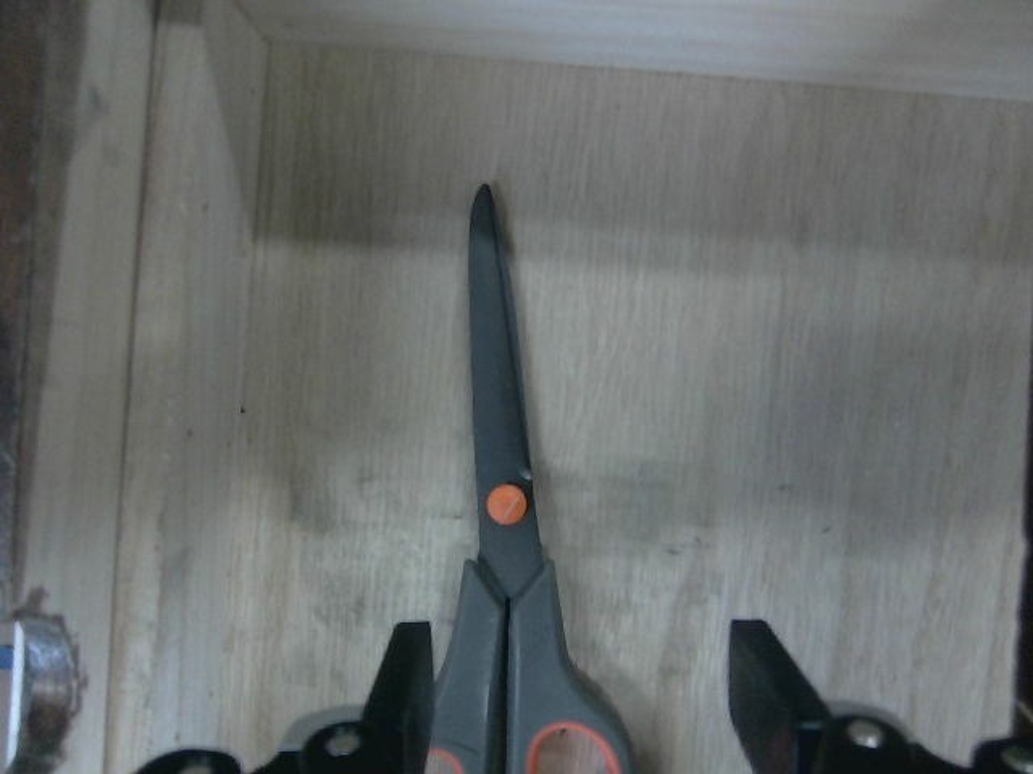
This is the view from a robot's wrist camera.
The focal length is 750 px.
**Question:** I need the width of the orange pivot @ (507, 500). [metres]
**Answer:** 0.01 metres

